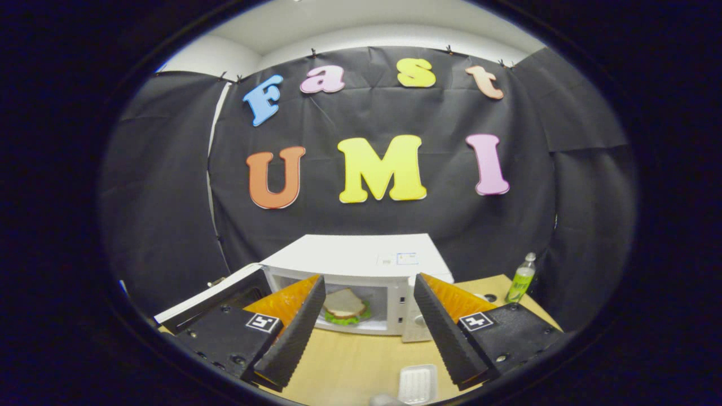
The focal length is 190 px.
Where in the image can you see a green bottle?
[521, 278]

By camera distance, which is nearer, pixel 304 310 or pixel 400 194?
pixel 304 310

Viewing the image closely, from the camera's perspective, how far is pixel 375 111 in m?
0.693

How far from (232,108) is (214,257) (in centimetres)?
105.1

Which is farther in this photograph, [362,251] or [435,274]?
[362,251]

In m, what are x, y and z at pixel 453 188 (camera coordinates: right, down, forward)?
(0.364, -0.088, 0.670)

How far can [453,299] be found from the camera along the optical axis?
0.094 metres

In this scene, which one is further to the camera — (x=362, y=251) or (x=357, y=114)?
(x=357, y=114)

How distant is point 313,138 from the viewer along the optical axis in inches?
28.41

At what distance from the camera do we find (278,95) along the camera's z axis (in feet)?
2.285

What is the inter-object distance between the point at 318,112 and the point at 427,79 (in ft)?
1.834

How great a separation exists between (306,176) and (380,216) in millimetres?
366

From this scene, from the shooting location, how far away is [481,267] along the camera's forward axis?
673 millimetres

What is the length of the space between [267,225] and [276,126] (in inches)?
21.68

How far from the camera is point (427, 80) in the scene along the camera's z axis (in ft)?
2.055

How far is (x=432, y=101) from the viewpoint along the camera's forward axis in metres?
0.648

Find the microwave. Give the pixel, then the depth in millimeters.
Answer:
(361, 264), 373 millimeters

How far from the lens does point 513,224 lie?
626mm

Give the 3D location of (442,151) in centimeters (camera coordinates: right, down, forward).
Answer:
(32.9, -26.4, 67.3)
